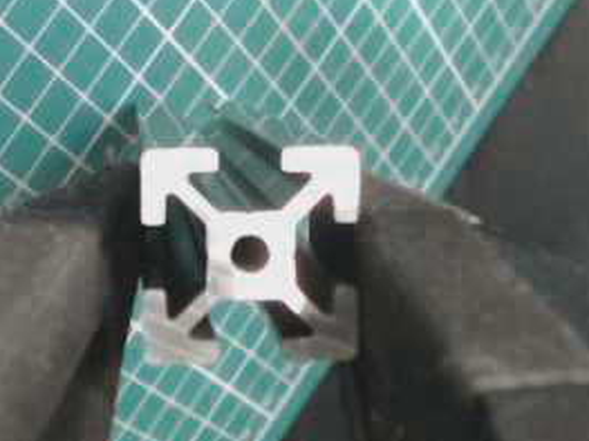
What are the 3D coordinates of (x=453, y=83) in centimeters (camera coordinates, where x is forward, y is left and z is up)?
(32.5, -3.5, 3.0)

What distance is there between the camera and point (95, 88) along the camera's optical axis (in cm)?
23.5

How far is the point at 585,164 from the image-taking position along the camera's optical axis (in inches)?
14.51

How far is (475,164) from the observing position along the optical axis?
34.7 cm

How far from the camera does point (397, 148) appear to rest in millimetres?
321

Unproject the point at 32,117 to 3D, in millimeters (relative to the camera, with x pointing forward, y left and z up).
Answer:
(227, 41, 16)

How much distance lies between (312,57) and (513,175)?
8.9 cm

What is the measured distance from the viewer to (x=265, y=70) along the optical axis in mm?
269

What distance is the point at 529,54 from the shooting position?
1.118 ft

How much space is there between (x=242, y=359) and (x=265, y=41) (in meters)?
0.080

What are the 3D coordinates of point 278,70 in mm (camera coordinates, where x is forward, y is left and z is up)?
(272, 3, 28)

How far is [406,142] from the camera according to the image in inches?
12.67

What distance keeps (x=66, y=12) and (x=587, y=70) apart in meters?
0.164

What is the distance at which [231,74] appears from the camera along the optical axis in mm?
261

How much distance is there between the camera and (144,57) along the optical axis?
0.240 meters
